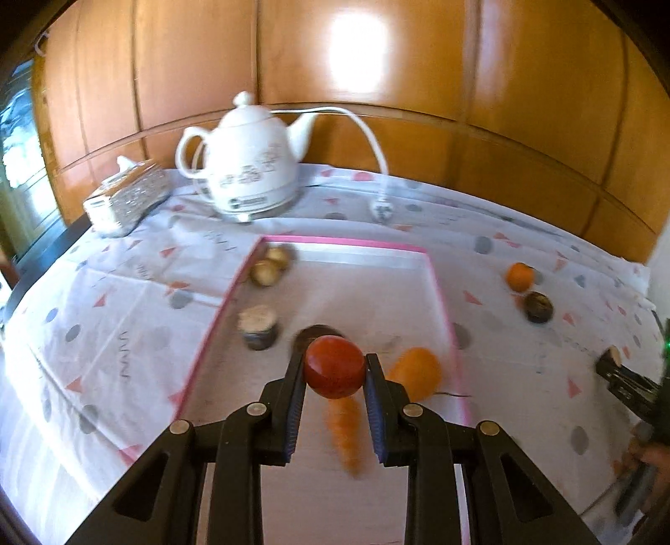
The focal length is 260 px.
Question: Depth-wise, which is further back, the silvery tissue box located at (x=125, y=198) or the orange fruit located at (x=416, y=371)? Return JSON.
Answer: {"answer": "silvery tissue box"}

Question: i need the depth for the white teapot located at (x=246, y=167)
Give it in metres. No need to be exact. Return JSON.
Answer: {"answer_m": 0.31}

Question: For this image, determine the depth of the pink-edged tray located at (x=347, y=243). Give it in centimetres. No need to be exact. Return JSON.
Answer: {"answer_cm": 28}

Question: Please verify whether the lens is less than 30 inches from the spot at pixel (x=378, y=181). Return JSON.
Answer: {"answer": true}

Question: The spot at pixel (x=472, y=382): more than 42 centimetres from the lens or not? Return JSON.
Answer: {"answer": false}

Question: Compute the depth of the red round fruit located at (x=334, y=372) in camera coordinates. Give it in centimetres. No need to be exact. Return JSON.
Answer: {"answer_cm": 10}

